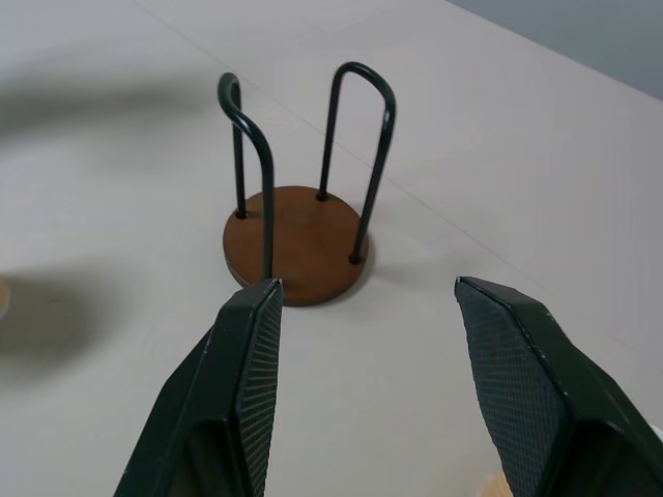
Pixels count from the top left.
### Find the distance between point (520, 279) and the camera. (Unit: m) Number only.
0.299

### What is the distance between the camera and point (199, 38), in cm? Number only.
44.5

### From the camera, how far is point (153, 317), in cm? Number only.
24.5

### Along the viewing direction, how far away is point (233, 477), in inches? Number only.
2.5

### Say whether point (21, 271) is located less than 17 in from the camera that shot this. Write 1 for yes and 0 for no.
1

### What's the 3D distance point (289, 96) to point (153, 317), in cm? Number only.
24.9

